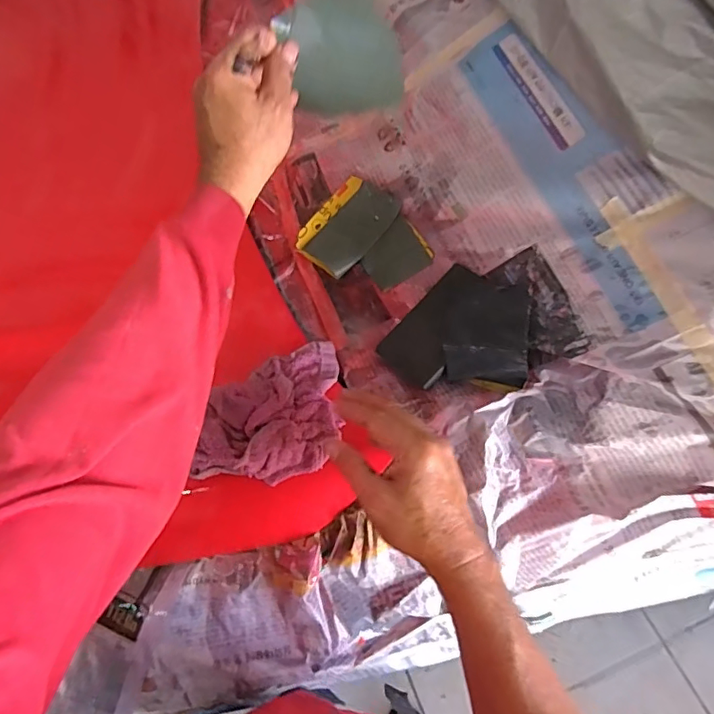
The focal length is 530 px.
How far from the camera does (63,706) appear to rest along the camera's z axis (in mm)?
537

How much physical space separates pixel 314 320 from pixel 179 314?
0.234 meters

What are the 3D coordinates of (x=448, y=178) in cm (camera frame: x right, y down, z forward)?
(9.8, -19.1, 56.0)

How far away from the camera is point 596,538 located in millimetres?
493

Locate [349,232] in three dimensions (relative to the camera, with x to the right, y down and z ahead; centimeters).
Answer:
(-0.8, -14.1, 58.9)

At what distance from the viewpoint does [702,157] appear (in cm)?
40.5

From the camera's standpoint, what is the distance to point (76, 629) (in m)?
0.288

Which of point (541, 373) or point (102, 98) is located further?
point (102, 98)

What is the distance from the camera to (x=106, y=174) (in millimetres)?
827

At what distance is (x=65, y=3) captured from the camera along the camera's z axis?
3.010ft

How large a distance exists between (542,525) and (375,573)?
0.170 m

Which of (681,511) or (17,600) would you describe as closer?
(17,600)

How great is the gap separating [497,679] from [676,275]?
341 mm

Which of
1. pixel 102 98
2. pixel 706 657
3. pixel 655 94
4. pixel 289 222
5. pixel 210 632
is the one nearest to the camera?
pixel 655 94

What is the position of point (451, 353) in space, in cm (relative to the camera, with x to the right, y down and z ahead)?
(9.0, -0.3, 50.4)

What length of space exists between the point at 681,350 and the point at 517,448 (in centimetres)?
15.9

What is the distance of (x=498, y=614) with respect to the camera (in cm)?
36.6

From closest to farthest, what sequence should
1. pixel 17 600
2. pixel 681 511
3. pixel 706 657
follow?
pixel 17 600
pixel 681 511
pixel 706 657

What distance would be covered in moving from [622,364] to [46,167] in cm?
85.0

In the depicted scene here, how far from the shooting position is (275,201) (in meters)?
0.632

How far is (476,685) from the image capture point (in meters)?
0.373

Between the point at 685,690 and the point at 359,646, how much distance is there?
3.615ft
